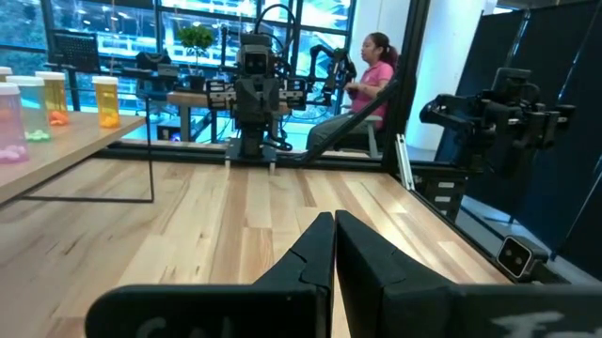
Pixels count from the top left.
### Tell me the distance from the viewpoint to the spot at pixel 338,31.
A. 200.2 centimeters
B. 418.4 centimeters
B

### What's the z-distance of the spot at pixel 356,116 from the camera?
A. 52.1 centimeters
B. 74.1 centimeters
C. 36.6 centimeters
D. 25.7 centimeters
B

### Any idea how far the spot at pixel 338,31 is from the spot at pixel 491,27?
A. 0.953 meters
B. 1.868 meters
B

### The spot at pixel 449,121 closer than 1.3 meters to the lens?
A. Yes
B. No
A

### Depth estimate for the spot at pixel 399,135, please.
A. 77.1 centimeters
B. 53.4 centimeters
A

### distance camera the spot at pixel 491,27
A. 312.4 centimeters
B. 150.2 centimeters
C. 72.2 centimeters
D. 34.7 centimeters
A

